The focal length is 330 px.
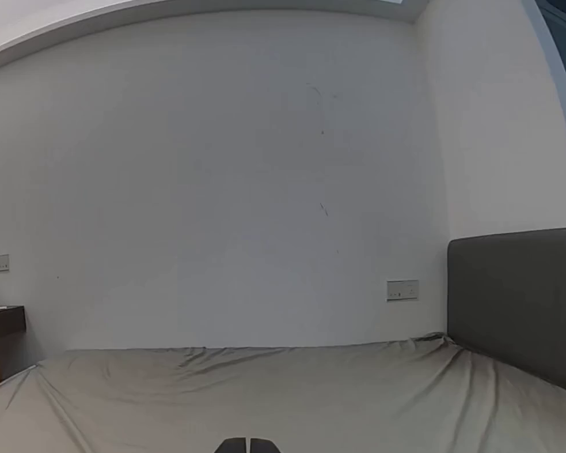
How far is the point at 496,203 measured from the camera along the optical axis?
4.069 feet

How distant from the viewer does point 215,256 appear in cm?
149.7

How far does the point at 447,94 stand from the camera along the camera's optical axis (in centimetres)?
156.5

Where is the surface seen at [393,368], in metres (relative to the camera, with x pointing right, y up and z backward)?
(0.422, -0.506, -1.093)

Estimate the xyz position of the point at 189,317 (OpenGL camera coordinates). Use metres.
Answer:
(-0.437, -0.418, -1.447)

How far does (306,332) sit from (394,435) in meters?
0.88

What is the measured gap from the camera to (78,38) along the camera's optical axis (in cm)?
161.4

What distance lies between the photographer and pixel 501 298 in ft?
3.61

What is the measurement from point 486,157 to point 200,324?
152.0 centimetres

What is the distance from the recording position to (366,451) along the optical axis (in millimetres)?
559

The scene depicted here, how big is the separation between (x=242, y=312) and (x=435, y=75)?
5.446ft

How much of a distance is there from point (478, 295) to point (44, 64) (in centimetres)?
268.9

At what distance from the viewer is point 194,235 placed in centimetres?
150.3

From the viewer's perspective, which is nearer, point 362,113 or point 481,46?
point 481,46

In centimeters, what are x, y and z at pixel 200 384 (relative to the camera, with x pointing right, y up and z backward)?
(-27.5, -52.0, -97.7)

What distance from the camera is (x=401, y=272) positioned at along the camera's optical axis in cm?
155.2

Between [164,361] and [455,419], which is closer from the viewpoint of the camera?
[455,419]

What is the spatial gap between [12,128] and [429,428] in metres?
2.42

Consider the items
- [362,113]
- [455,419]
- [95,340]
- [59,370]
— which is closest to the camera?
[455,419]

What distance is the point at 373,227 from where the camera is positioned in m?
1.57

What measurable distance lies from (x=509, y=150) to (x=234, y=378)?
1396mm

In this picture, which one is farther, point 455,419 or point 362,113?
point 362,113

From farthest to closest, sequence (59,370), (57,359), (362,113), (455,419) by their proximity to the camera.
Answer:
(362,113), (57,359), (59,370), (455,419)
